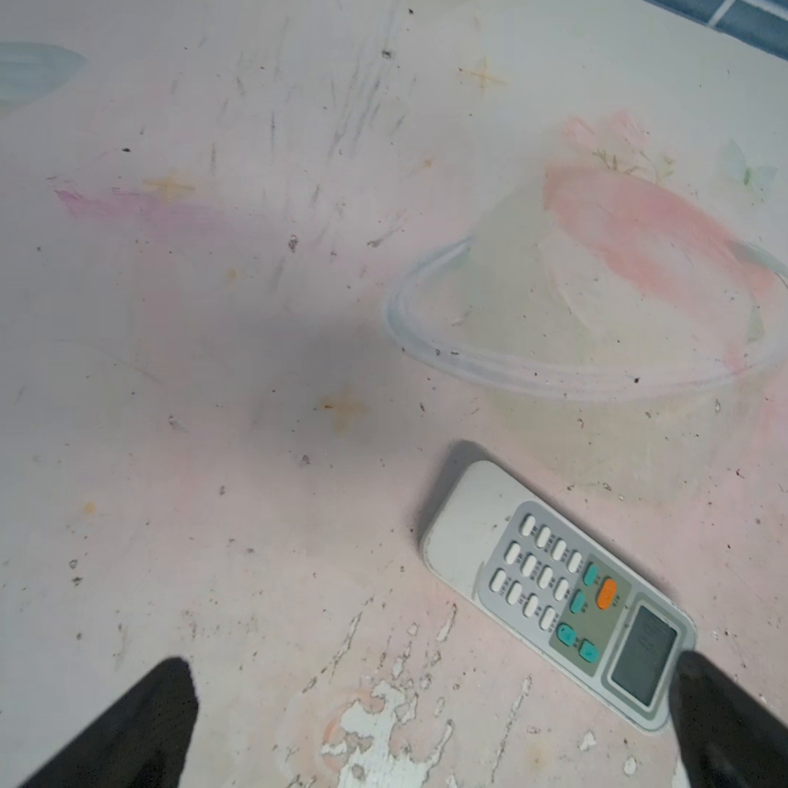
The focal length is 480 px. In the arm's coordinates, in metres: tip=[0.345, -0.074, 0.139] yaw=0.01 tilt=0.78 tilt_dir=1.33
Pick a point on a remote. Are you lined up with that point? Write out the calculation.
Remote: pixel (511, 555)
Where the gripper would land if it went straight down: (350, 604)
Error right in the image ≈ 0.069 m
Error up in the image ≈ 0.019 m
Image right, in the arm's axes = (cos(yaw), sin(yaw)) = (cos(0.01), sin(0.01)) = (1.000, 0.010)
Image up, in the arm's axes = (-sin(yaw), cos(yaw)) = (-0.010, 1.000)
Move = error right × image right + error up × image up = 0.069 × (1.000, 0.010) + 0.019 × (-0.010, 1.000) = (0.069, 0.020) m
Target = tip + move = (0.345, -0.074) + (0.069, 0.020) = (0.414, -0.054) m
Distance to move = √(0.069² + 0.020²) = 0.072 m
Lined up (within 0.02 m)? 0.072 ≥ 0.02, so no
